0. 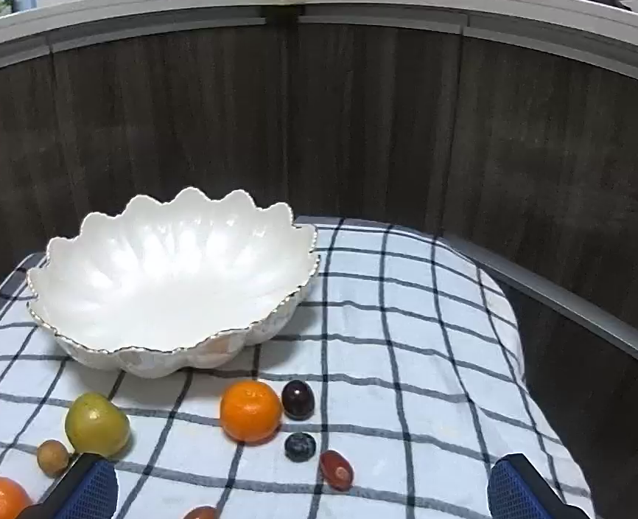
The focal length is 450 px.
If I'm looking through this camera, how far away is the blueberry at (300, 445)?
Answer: 11.3 in.
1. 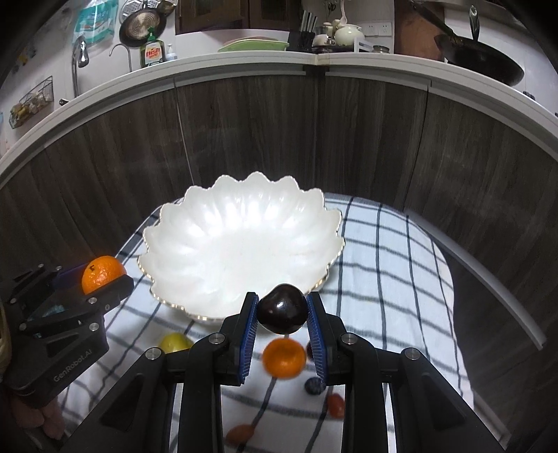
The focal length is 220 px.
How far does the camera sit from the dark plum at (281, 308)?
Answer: 4.1 in.
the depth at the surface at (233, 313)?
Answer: 9.5 in.
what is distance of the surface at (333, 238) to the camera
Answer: 10.8 in.
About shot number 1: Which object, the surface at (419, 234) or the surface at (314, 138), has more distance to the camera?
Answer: The surface at (314, 138).
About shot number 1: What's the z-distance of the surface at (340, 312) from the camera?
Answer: 9.8 in.
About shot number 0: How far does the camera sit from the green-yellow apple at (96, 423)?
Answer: 10.3 in.
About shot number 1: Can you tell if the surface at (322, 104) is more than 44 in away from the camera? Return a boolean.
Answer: False
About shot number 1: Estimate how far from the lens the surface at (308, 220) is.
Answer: 13.4 in.
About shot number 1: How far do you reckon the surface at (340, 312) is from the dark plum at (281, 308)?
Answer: 6.7 in.
